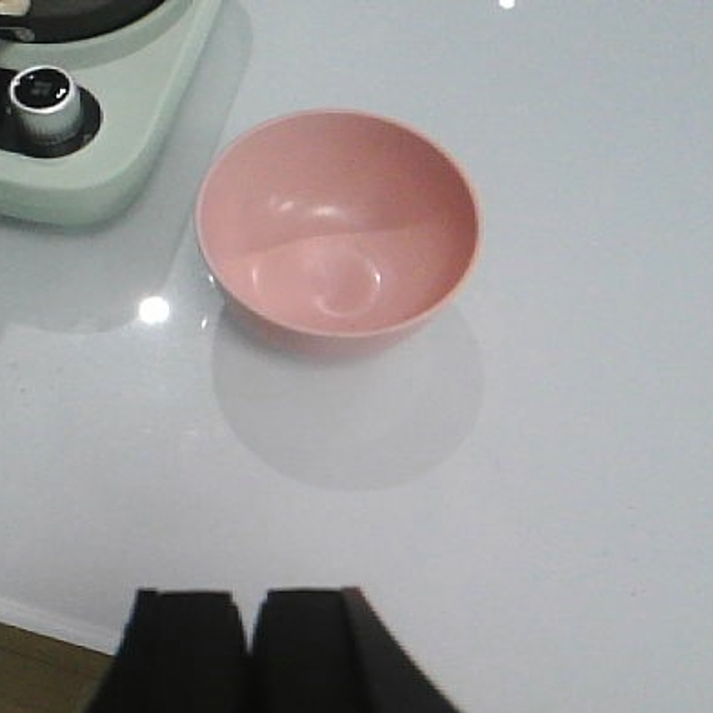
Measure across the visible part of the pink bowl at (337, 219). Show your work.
Real size: about 13.2 cm
Edge pixels: (197, 224), (479, 224)
Apparent size = 479 - 197 = 282 px
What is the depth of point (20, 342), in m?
0.455
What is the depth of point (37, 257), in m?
0.479
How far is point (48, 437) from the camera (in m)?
0.432
